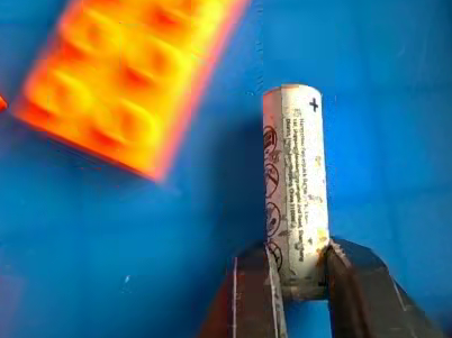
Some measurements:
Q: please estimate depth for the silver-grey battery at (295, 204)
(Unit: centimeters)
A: Its depth is about 9.4 centimeters.
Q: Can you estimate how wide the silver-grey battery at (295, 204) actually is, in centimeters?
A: Approximately 1.3 centimeters.
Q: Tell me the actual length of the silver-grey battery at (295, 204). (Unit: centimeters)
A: About 4.6 centimeters.
